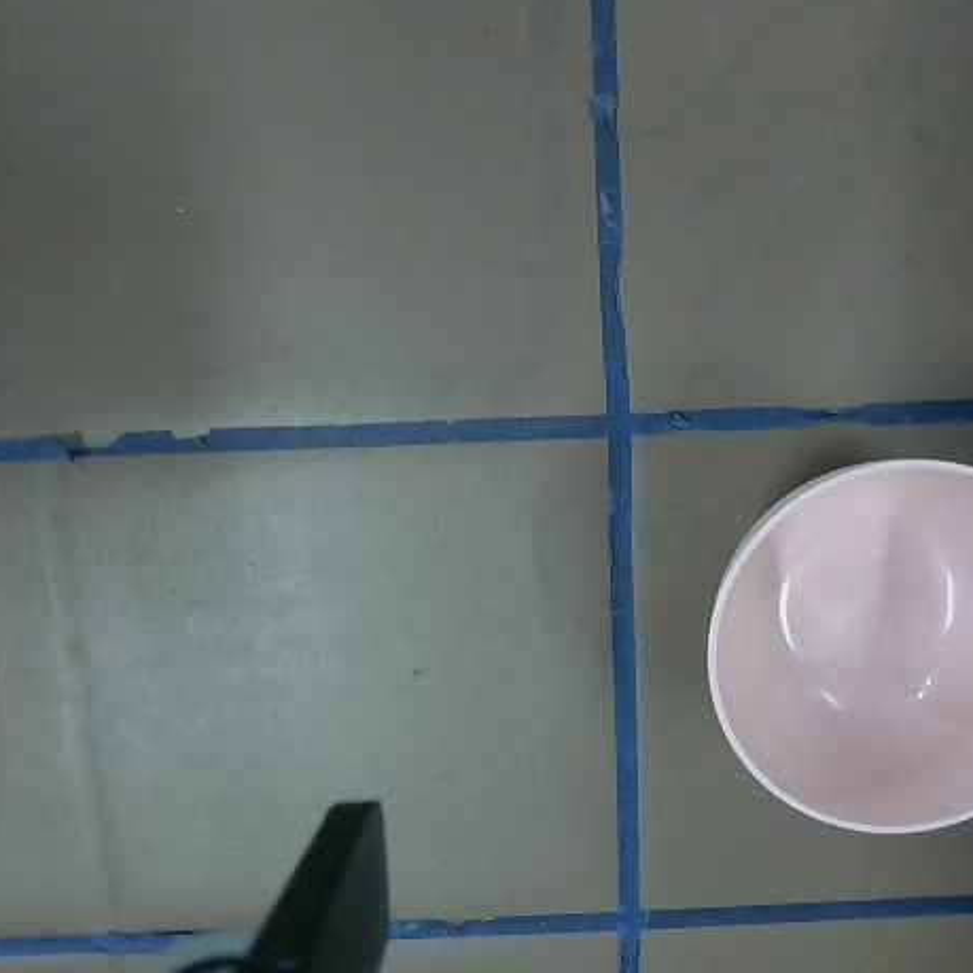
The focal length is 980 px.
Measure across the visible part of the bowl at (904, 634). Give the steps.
Actual span ≈ 14.9 cm
Edges: (904, 461), (904, 832)
Apparent span = 832 − 461 = 371 px
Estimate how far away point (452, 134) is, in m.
0.397
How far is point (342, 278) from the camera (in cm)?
40.6
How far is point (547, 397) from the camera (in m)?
0.417
